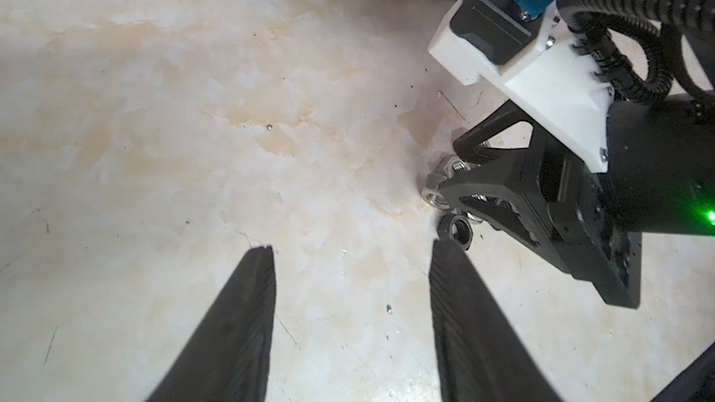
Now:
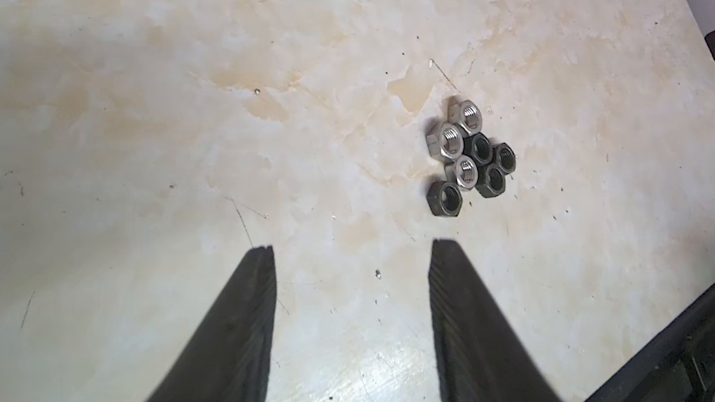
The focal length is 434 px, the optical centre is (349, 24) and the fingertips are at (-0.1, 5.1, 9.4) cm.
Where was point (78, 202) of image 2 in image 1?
[99, 238]
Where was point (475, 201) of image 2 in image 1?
[486, 234]
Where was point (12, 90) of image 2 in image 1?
[40, 131]
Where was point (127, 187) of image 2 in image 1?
[145, 223]
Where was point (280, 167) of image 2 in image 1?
[291, 201]
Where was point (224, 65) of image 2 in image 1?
[238, 102]
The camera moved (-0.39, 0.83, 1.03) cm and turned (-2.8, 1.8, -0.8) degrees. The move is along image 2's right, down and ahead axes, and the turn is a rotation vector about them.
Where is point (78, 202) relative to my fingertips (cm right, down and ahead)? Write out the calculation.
In image 1: (99, 238)
Lens distortion: small, but non-square pixels can throw off triangulation
Depth by eye: about 20.1 cm
Right of the camera: about -12.6 cm
Down from the camera: about 7.7 cm
Offset = (right, down, depth) - fingertips = (-12.6, 7.7, 20.1) - (-0.1, 5.1, 9.4) = (-12.5, 2.6, 10.7) cm
Between the fingers? no
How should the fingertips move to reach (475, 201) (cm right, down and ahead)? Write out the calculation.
In image 1: (486, 234)
Lens distortion: small
Without the rotation = (486, 234) rotated by (2.8, -1.8, 0.8) degrees = (466, 208)
Shift in x = 466 - 475 = -9 px, too small to triangulate
Depth by eye: about 31.5 cm
Right of the camera: about 9.2 cm
Down from the camera: about 12.0 cm
Offset = (right, down, depth) - fingertips = (9.2, 12.0, 31.5) - (-0.1, 5.1, 9.4) = (9.3, 6.9, 22.1) cm
Between the fingers? no
